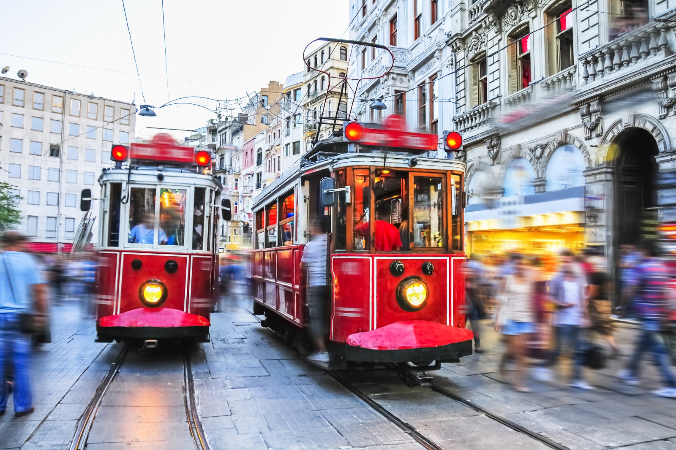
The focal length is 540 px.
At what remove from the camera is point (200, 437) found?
4805mm

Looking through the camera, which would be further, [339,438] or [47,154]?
[47,154]

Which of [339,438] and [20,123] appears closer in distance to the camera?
[339,438]

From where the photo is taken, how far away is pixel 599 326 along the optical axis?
7965 millimetres

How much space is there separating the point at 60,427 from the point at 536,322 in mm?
5452

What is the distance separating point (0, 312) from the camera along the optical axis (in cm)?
503

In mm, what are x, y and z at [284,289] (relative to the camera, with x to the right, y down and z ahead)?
(-863, 1040, 8680)

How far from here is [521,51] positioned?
53.8ft

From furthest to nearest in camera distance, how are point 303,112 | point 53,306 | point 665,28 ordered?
1. point 303,112
2. point 53,306
3. point 665,28

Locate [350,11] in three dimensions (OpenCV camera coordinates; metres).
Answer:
(0.72, -12.43, 31.23)

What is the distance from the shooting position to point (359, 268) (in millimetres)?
6480

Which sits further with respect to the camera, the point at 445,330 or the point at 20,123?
the point at 20,123

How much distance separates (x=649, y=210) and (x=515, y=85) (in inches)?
230

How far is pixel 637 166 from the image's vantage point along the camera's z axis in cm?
1349

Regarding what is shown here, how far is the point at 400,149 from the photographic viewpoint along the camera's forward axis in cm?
738

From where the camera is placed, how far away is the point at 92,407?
18.4ft

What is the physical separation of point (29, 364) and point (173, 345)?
4.46 m

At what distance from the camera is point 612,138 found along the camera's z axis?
515 inches

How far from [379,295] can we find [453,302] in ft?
3.36

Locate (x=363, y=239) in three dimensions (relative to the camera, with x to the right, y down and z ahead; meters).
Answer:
(0.31, 0.18, 6.60)

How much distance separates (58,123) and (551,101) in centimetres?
5088

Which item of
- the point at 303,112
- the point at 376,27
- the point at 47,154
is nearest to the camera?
the point at 376,27

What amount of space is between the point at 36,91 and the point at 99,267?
52.1 m
